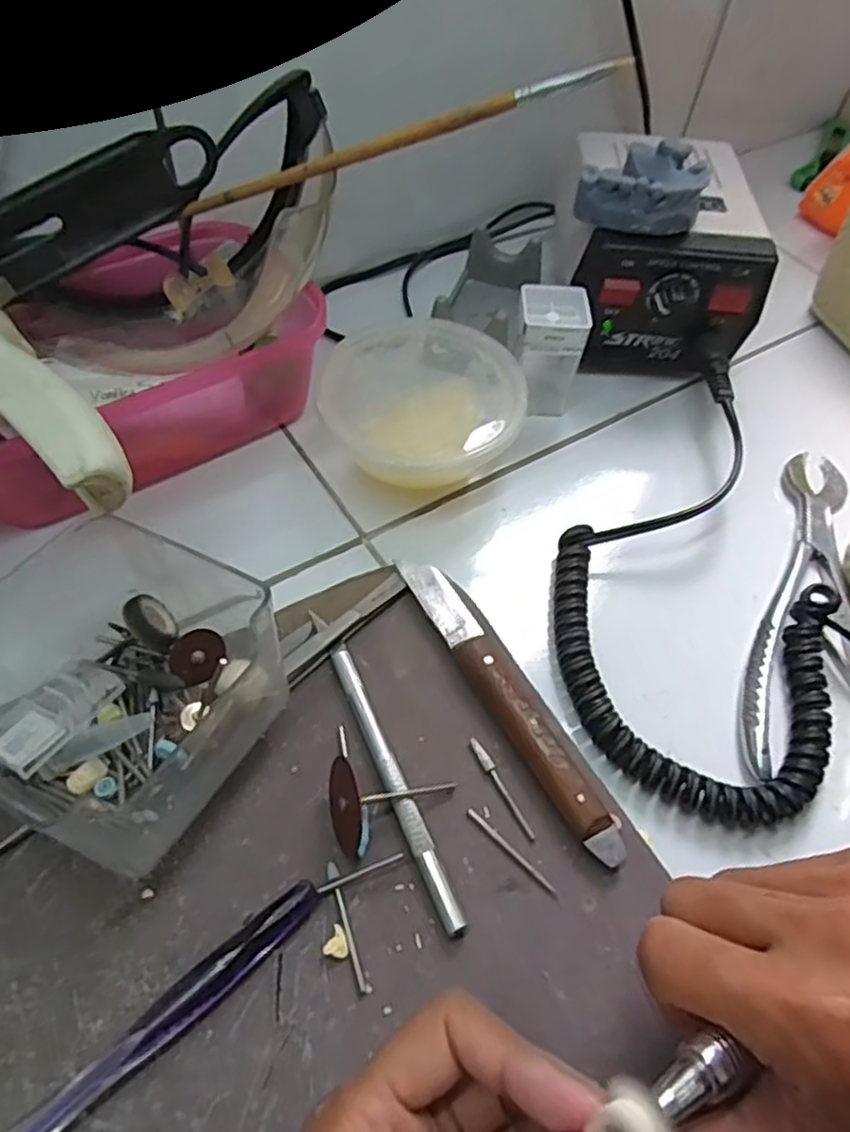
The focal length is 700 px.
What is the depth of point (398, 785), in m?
0.27
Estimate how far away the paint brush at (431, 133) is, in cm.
28.9
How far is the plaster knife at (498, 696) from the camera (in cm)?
29.0
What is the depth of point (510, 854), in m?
0.26
